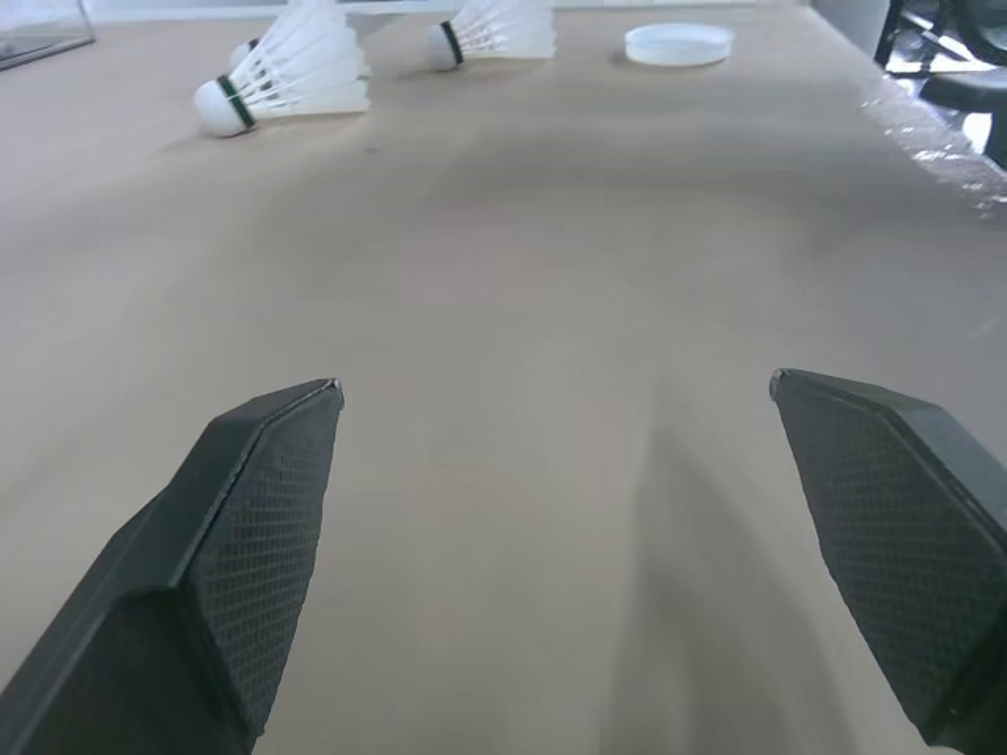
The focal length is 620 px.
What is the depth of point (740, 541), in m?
0.11
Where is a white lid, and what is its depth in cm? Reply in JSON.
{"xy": [658, 43], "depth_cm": 38.1}
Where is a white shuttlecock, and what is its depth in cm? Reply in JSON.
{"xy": [491, 27], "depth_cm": 36.5}
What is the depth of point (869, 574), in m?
0.07
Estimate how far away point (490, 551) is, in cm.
11.0
